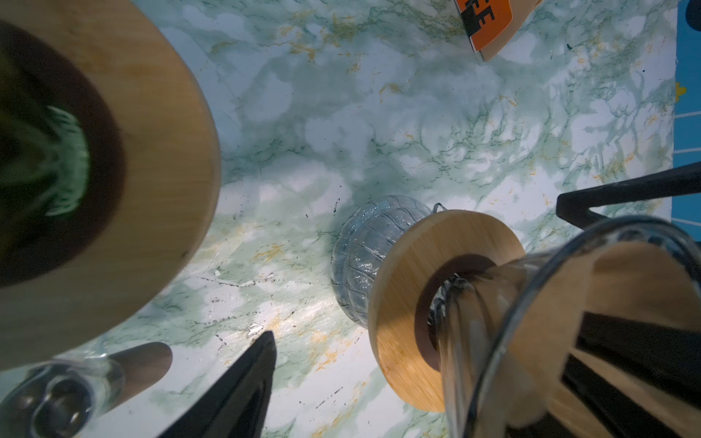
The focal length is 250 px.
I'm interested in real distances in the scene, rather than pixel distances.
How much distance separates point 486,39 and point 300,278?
26.3cm

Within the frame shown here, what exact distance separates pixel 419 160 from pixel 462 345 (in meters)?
0.176

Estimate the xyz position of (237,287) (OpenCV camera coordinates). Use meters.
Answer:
(-0.099, 0.061, 0.189)

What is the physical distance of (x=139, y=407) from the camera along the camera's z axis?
17.5 centimetres

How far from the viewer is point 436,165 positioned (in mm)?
241

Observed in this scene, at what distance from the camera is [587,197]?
13.9cm

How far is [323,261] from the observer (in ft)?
0.691

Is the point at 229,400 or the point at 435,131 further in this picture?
the point at 435,131

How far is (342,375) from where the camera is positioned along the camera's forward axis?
0.740 feet

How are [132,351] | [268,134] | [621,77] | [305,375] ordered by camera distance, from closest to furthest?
[132,351] < [268,134] < [305,375] < [621,77]

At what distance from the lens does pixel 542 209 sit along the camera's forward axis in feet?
0.972

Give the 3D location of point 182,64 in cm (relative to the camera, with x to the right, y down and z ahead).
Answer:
(-5.1, -3.6, 6.8)

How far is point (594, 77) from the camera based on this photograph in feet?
1.014

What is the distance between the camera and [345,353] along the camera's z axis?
225 millimetres

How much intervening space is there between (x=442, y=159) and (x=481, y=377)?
204mm

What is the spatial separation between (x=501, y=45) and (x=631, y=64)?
0.846ft

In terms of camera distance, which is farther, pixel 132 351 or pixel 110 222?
pixel 132 351
